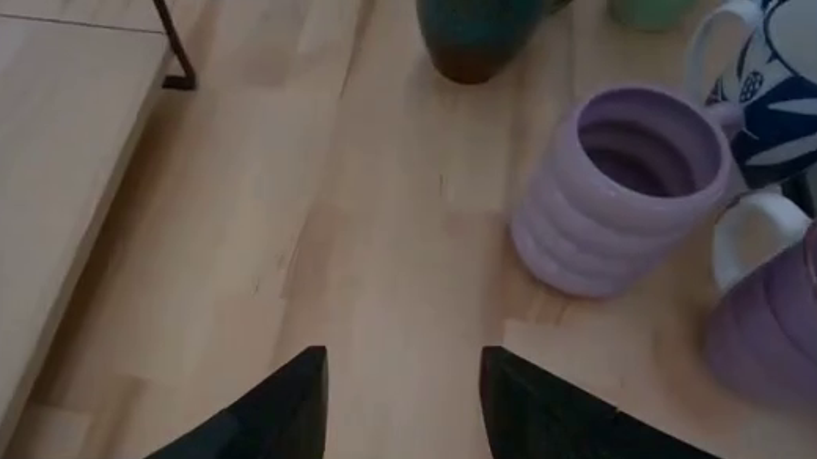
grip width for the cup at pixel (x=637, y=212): 8.1 cm
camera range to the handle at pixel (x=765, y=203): 26.9 cm
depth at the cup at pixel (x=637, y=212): 24.6 cm
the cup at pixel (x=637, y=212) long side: 12.3 cm
